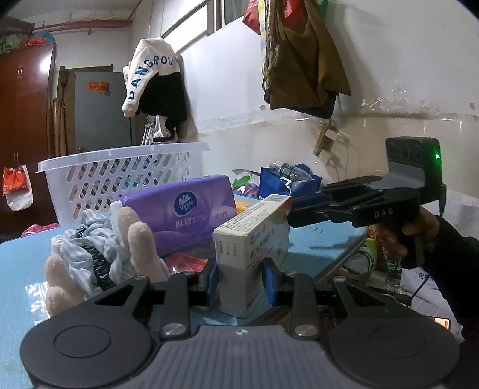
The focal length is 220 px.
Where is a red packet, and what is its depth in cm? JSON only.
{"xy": [186, 263], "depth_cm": 18.9}
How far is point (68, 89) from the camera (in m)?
1.78
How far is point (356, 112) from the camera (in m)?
0.67
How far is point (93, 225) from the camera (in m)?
0.16
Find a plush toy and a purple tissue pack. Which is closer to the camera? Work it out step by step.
Plush toy: at (99, 257), depth ≈ 13.7 cm
Purple tissue pack: at (186, 209), depth ≈ 21.4 cm
Depths: 13.7 < 21.4
Closer to the camera: plush toy
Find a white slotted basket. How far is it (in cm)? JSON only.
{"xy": [120, 176], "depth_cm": 28.4}
